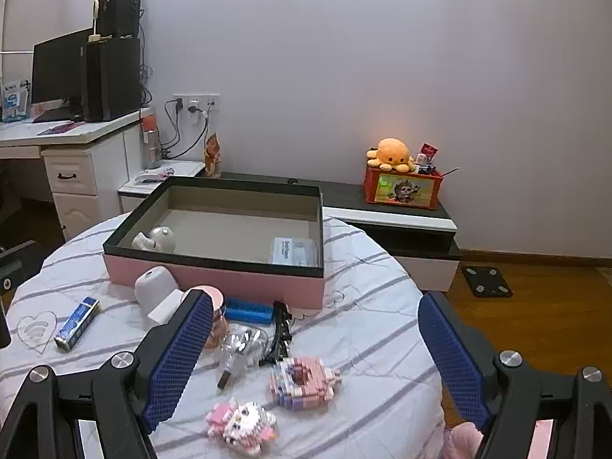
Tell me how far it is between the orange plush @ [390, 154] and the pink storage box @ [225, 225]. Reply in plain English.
Close to 37.4 inches.
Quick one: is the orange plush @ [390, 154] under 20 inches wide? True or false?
True
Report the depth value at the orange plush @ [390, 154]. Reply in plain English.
I'd estimate 51.2 inches.
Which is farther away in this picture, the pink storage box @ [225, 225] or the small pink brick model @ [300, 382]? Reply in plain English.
The pink storage box is further.
